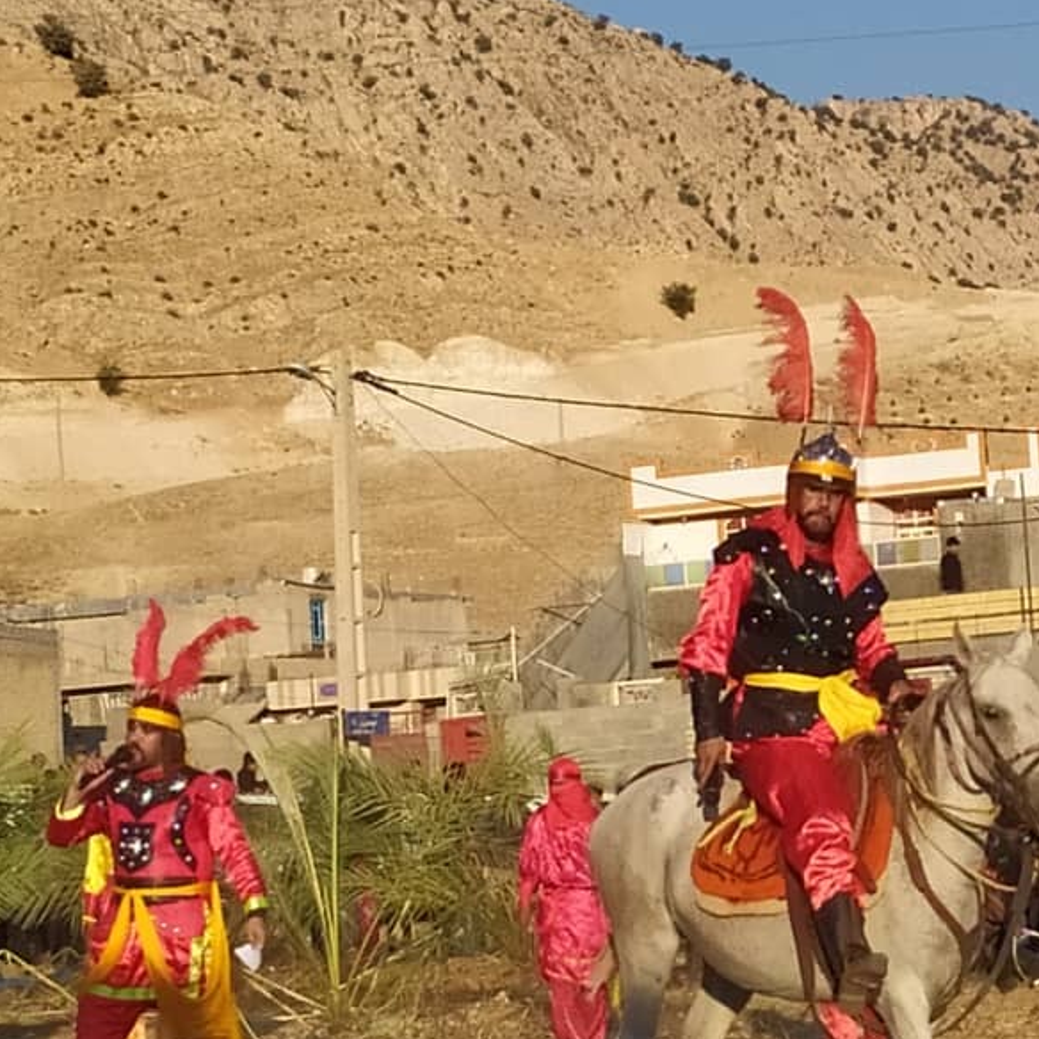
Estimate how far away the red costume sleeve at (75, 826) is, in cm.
1181.2
